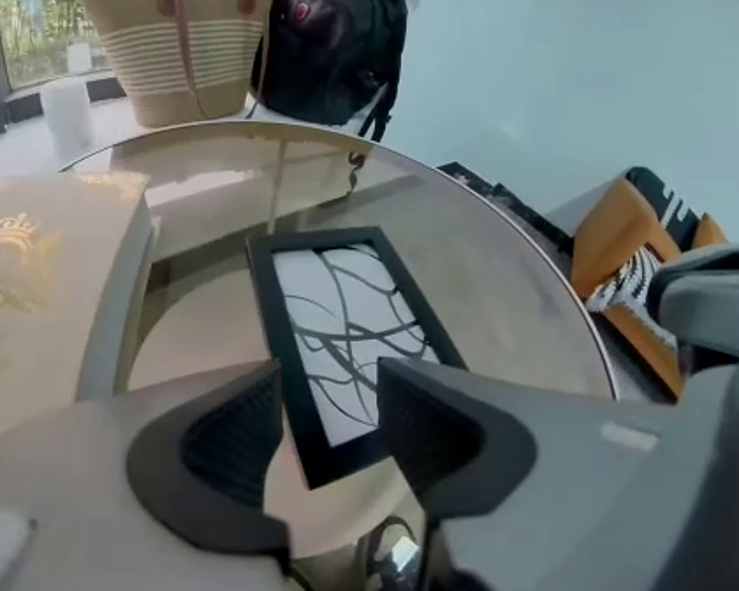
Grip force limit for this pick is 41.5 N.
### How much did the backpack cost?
Can't tell from a photo

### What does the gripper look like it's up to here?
Probably reaching to grasp the framed panel

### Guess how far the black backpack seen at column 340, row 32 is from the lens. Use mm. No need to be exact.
286 mm

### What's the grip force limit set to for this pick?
41.5 N

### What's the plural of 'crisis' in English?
Crises

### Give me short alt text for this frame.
Gripper over black-framed panel on round table

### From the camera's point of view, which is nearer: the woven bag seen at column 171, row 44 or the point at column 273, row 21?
The woven bag seen at column 171, row 44

